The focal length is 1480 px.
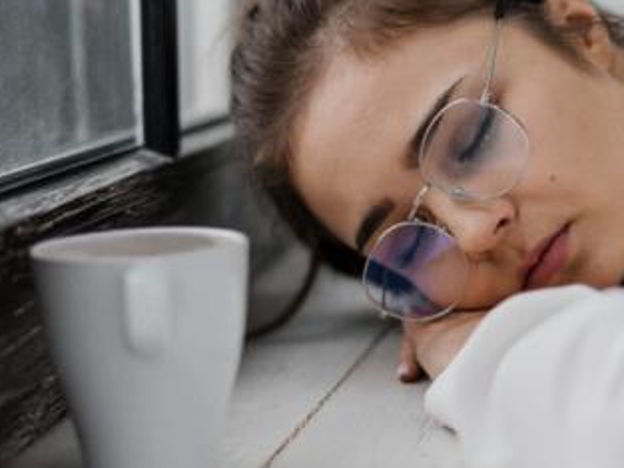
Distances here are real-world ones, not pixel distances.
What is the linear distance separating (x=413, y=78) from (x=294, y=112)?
121 mm

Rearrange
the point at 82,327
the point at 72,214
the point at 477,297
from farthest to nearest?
the point at 477,297 > the point at 72,214 > the point at 82,327

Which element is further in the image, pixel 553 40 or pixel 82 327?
pixel 553 40

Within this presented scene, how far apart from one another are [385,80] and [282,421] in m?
0.26

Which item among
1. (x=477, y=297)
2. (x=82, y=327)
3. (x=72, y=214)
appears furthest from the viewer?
(x=477, y=297)

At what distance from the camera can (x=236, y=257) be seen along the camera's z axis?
0.68 meters

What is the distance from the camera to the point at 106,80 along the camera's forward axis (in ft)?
3.59

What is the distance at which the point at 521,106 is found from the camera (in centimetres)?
101

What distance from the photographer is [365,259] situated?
1.18 meters

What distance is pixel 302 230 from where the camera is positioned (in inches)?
48.3

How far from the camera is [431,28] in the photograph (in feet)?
3.43

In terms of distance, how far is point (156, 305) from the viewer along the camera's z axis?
0.65m

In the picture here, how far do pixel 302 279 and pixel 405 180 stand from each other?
384 mm

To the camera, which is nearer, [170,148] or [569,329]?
[569,329]

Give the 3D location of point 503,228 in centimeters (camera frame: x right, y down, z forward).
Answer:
(13, 0, 100)

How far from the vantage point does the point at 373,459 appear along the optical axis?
0.78 m

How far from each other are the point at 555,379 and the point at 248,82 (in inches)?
21.5

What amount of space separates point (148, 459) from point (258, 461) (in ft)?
0.34

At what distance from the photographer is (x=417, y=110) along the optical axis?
998 mm

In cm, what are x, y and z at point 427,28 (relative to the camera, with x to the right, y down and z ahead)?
(8, -15, 105)

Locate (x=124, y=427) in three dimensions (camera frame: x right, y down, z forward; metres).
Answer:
(-0.09, 0.09, 0.68)

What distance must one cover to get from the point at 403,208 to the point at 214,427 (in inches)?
14.1

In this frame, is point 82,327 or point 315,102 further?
point 315,102
